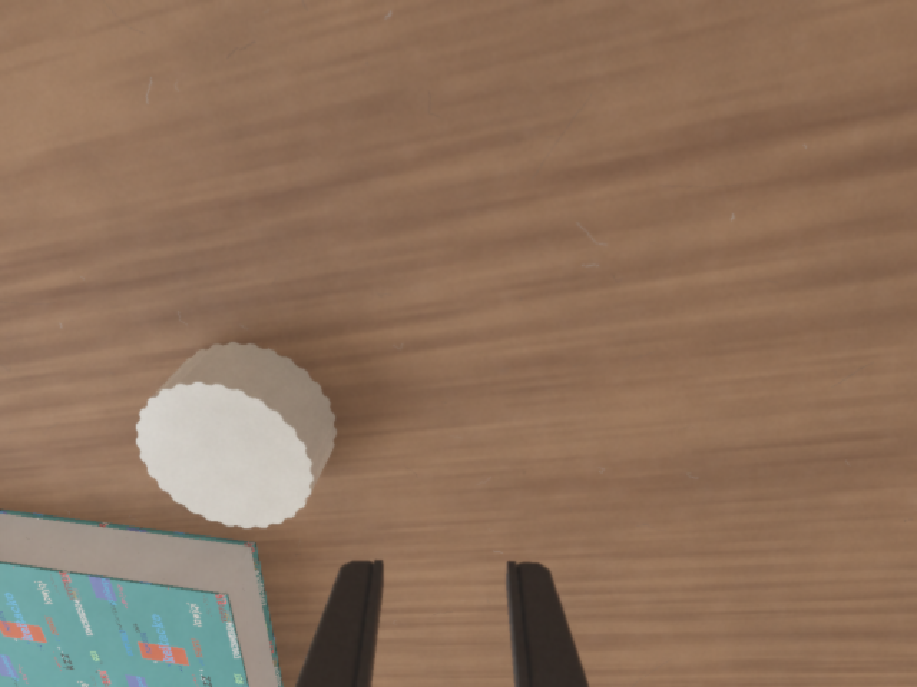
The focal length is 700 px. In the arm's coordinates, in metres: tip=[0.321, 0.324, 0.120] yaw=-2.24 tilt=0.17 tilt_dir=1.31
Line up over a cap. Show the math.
Cap: at (238, 435)
Going straight down, the gripper lands at: (495, 346)
Error right in the image ≈ -0.071 m
Error up in the image ≈ -0.025 m
Image right, in the arm's axes = (cos(yaw), sin(yaw)) = (cos(-2.24), sin(-2.24)) = (-0.620, -0.784)
Image up, in the arm's axes = (-sin(yaw), cos(yaw)) = (0.784, -0.620)
Move = error right * image right + error up * image up = -0.071 * (-0.620, -0.784) + (-0.025) * (0.784, -0.620) = (0.024, 0.071) m
New position = tip + move = (0.321, 0.324) + (0.024, 0.071) = (0.345, 0.395) m
Length of the move = sqrt(0.024^2 + 0.071^2) = 0.075 m
Already lined up (within 0.02 m)? 0.075 >= 0.02, so no
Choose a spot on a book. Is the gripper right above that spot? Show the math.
Book: at (129, 607)
Going straight down, the gripper lands at: (495, 346)
Error right in the image ≈ -0.122 m
Error up in the image ≈ -0.107 m
Image right, in the arm's axes = (cos(yaw), sin(yaw)) = (cos(-2.24), sin(-2.24)) = (-0.620, -0.784)
Image up, in the arm's axes = (-sin(yaw), cos(yaw)) = (0.784, -0.620)
Move = error right * image right + error up * image up = -0.122 * (-0.620, -0.784) + (-0.107) * (0.784, -0.620) = (-0.008, 0.162) m
New position = tip + move = (0.321, 0.324) + (-0.008, 0.162) = (0.313, 0.486) m
Length of the move = sqrt((-0.008)^2 + 0.162^2) = 0.162 m
Lined up (within 0.02 m)? 0.162 >= 0.02, so no
